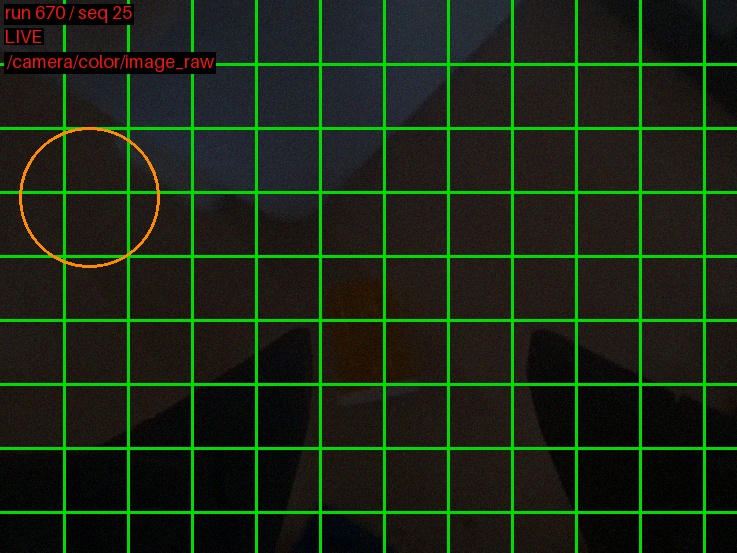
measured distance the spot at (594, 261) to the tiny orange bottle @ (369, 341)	148 mm
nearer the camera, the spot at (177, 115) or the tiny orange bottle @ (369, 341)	the spot at (177, 115)
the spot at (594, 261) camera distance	303 mm
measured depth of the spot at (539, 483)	289 mm
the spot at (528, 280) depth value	306 mm
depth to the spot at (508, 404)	297 mm
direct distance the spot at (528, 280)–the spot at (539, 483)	120 mm
